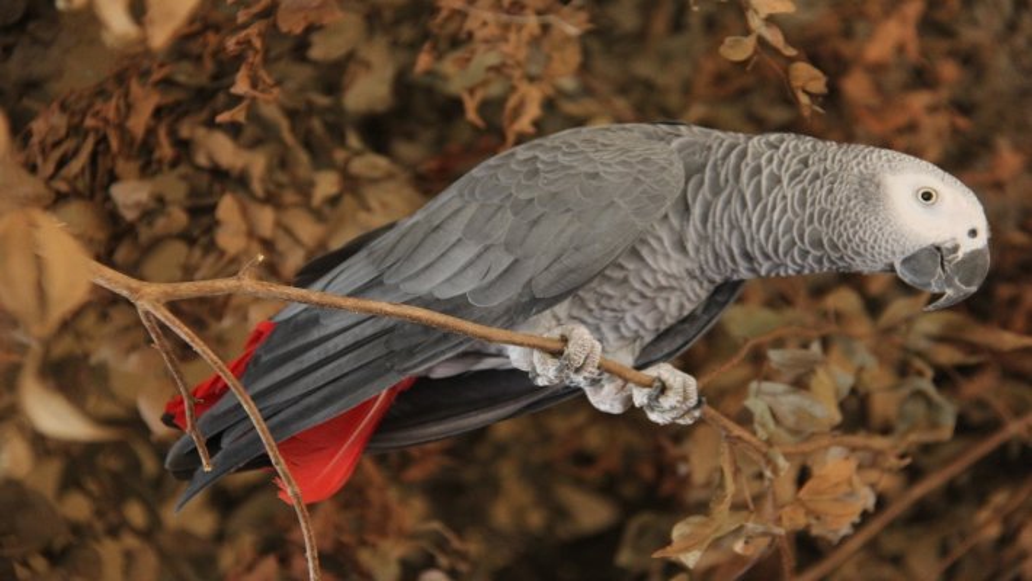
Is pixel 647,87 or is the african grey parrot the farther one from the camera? pixel 647,87
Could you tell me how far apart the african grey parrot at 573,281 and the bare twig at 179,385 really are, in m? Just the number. 0.161
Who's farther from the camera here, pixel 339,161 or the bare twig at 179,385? pixel 339,161
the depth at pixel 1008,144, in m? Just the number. 0.871
